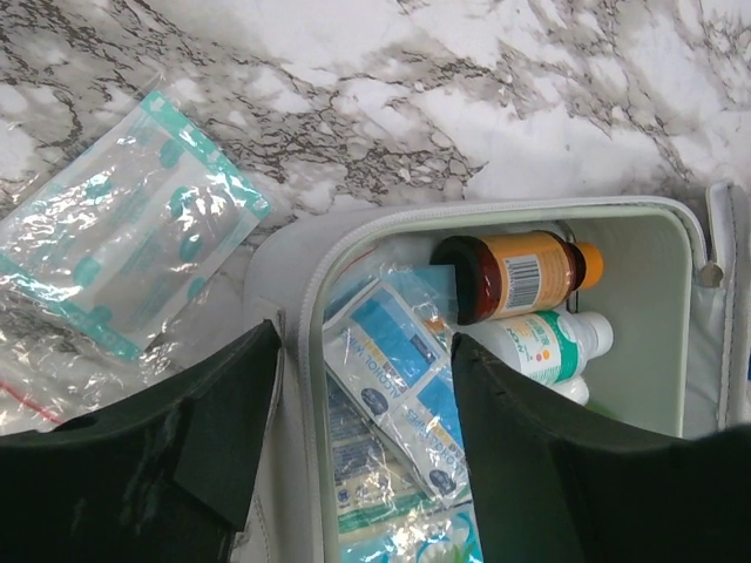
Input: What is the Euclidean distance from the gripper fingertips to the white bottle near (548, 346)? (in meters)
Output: 0.131 meters
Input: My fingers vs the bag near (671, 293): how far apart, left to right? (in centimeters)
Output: right by 16.7 centimeters
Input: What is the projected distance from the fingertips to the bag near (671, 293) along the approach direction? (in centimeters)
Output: 7.6 centimeters
